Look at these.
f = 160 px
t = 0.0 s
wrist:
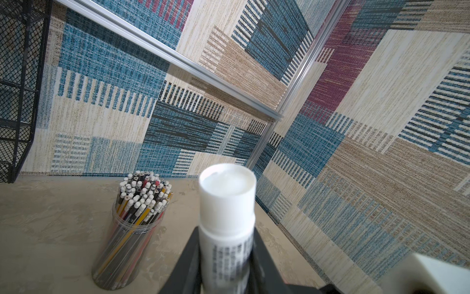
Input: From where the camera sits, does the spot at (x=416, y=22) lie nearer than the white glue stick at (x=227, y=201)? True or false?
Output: false
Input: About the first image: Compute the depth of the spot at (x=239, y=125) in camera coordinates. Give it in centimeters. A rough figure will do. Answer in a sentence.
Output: From the lens, the spot at (x=239, y=125) is about 75 cm away.
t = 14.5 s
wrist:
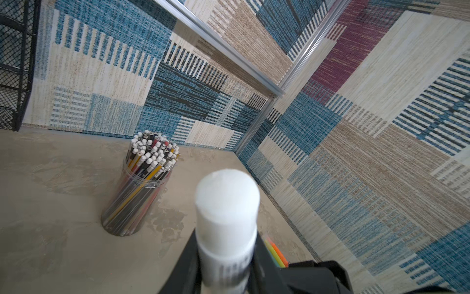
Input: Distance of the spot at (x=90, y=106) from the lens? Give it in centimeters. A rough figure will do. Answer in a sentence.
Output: The spot at (x=90, y=106) sits 44 cm from the camera.
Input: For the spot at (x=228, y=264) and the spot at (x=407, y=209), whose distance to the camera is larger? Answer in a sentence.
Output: Between the spot at (x=228, y=264) and the spot at (x=407, y=209), the one lying at greater depth is the spot at (x=407, y=209).
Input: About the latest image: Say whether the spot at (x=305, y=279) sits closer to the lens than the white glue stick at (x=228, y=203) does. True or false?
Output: false
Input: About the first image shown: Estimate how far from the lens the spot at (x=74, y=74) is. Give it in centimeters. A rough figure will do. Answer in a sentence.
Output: The distance between the lens and the spot at (x=74, y=74) is 37 cm.
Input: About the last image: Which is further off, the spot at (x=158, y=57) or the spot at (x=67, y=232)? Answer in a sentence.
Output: Comparing how far the spot at (x=158, y=57) and the spot at (x=67, y=232) are from the camera, the farther is the spot at (x=158, y=57).
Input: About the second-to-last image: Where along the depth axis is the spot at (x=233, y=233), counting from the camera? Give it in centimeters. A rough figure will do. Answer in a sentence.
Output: As far as I can tell, the spot at (x=233, y=233) is 6 cm from the camera.
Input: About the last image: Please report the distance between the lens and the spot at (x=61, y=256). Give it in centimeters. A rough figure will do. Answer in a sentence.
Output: The distance from the camera to the spot at (x=61, y=256) is 25 cm.
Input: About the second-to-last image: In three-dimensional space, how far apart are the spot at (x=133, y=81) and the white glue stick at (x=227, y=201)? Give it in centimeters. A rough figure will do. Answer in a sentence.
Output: The estimated distance from the white glue stick at (x=227, y=201) to the spot at (x=133, y=81) is 48 cm.
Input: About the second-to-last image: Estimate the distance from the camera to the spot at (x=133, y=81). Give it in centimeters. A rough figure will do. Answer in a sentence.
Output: The image puts the spot at (x=133, y=81) at a depth of 44 cm.
